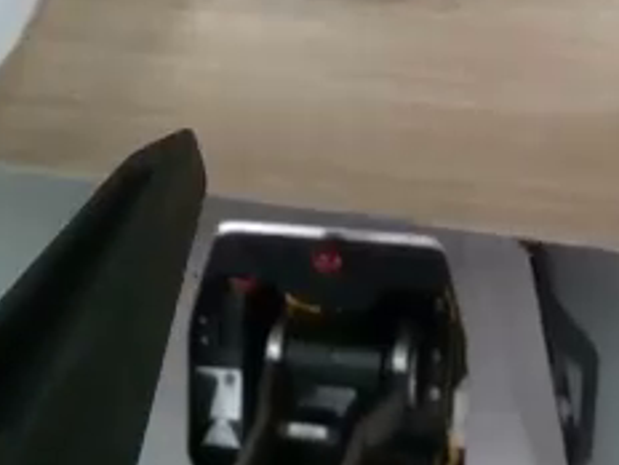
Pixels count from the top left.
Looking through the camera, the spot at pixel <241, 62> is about 41 cm away.
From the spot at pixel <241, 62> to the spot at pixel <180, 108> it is 4 cm.
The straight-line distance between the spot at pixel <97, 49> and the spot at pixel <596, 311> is 86 cm.
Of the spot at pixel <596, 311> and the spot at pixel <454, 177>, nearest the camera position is the spot at pixel <454, 177>.
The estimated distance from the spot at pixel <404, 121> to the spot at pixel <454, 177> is 3 cm.
